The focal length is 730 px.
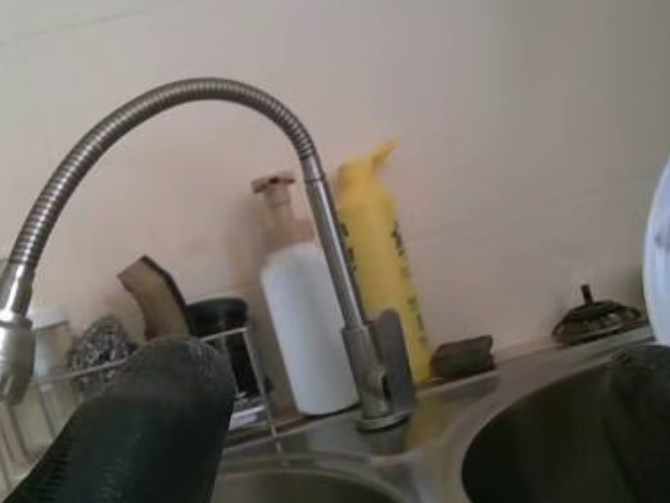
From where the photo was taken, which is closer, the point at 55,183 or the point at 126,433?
the point at 126,433

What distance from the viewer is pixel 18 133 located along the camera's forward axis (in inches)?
24.20

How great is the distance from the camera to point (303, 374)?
57.2cm

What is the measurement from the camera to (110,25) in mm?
622

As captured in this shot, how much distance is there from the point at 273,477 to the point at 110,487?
454 millimetres

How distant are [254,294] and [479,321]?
0.663ft

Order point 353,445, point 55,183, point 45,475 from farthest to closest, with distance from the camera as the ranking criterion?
1. point 353,445
2. point 55,183
3. point 45,475

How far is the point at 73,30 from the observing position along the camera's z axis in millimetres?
620

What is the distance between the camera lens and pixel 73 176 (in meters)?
0.412

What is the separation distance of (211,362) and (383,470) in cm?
36.7

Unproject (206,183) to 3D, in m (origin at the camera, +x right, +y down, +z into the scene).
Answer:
(-0.109, -0.057, 0.627)

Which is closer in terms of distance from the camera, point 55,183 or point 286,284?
point 55,183

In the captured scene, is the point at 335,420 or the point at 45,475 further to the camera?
the point at 335,420

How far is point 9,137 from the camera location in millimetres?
614

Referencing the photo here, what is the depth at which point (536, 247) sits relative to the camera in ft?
2.139

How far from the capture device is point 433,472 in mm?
414

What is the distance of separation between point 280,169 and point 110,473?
1.881 feet

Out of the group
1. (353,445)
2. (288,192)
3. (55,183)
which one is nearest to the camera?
(55,183)

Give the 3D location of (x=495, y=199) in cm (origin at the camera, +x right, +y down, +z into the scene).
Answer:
(14.3, -4.6, 64.7)

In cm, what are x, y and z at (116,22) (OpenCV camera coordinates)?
(-18.2, -19.0, 62.3)

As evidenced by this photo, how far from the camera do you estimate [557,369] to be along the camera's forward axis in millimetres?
545

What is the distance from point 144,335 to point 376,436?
219 mm

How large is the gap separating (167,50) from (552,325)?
0.414 m
